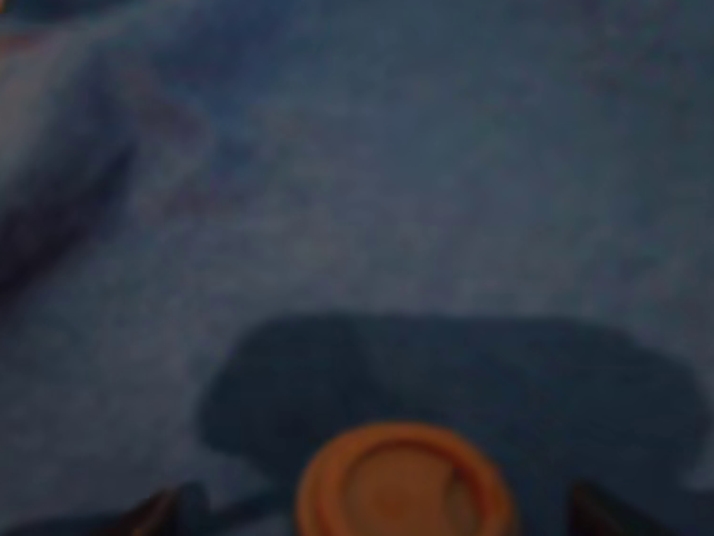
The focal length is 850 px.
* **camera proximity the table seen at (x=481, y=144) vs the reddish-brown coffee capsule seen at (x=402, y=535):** reddish-brown coffee capsule
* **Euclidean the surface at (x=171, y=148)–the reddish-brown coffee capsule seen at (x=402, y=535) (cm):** 11.5
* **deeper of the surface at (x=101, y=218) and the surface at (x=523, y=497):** surface at (x=101, y=218)
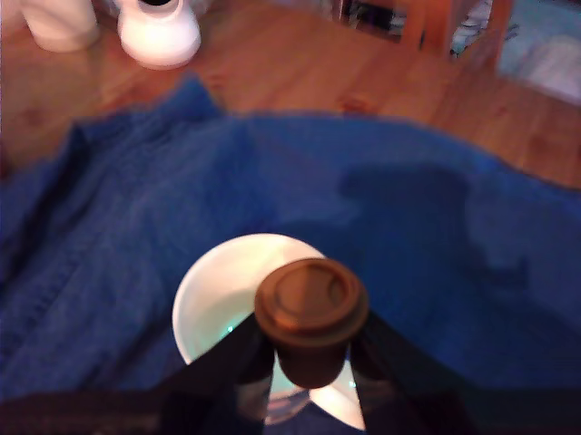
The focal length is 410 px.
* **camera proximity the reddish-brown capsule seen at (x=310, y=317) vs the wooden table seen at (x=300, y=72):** reddish-brown capsule
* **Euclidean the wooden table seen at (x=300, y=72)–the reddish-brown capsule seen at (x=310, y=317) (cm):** 39.0
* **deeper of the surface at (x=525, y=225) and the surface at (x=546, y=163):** surface at (x=546, y=163)
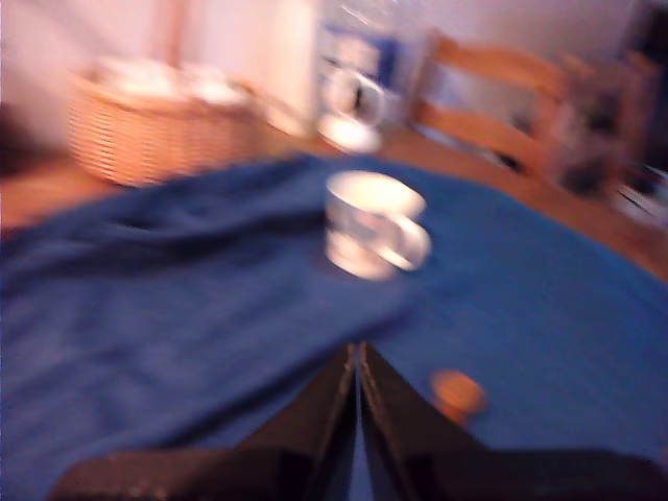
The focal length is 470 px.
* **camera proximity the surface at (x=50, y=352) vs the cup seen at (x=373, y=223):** surface at (x=50, y=352)
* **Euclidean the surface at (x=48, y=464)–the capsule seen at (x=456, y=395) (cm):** 25.2
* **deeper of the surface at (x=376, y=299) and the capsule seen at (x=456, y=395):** surface at (x=376, y=299)
